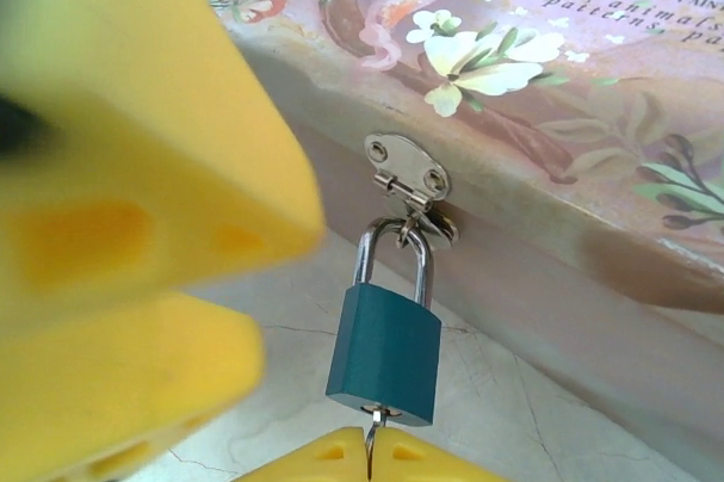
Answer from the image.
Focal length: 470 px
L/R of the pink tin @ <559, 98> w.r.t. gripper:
Right
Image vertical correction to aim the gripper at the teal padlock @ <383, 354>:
Up
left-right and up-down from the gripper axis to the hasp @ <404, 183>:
0.01 meters to the right / 0.05 meters up
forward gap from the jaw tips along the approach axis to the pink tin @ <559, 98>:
0.03 meters
